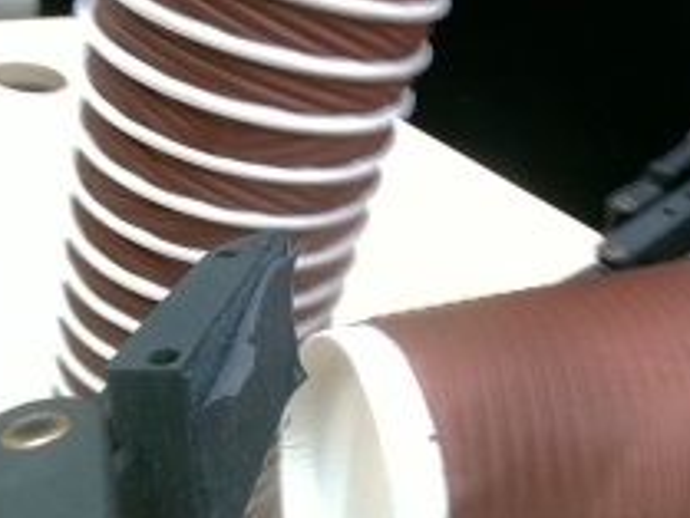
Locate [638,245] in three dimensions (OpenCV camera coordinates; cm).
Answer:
(8.8, -0.4, 20.6)

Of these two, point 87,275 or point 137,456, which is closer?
point 137,456

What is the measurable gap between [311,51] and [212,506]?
0.385 feet

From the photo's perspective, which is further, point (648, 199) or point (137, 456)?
point (648, 199)

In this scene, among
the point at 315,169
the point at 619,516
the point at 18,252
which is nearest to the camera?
the point at 619,516

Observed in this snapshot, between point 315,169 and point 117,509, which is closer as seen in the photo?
point 117,509

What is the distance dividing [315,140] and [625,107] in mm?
1092

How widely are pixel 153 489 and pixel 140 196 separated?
12.5cm

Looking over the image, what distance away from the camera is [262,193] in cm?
18.4

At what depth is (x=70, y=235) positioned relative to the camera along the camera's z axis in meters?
0.21

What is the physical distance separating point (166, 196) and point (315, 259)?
0.147ft

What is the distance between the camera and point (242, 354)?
0.08m

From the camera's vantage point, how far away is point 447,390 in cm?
13.1

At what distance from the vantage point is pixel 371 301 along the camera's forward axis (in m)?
0.42

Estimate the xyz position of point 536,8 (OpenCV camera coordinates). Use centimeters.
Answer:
(32.3, -42.4, 116.4)

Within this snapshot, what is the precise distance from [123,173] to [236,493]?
0.12 metres

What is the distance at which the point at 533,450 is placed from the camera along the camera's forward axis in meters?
0.13

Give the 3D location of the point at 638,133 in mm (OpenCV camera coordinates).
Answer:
(493, -211, 1144)

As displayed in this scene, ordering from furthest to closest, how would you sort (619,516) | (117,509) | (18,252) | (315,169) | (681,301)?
(18,252) → (315,169) → (681,301) → (619,516) → (117,509)

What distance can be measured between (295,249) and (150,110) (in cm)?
5.1

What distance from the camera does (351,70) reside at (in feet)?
0.56

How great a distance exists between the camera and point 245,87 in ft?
0.56

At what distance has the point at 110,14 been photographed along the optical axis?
174 mm
